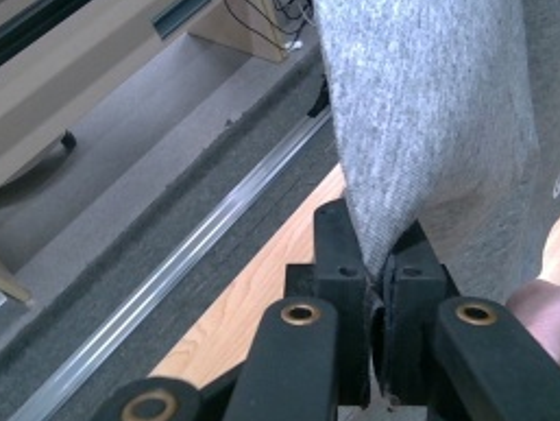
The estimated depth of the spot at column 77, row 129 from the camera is 184.1 centimetres.
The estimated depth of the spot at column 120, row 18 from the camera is 127.9 centimetres.
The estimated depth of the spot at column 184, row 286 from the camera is 127.6 centimetres.
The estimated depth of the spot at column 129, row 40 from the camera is 132.3 centimetres.
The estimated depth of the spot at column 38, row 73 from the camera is 119.2 centimetres.
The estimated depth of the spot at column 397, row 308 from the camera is 8.1 centimetres.
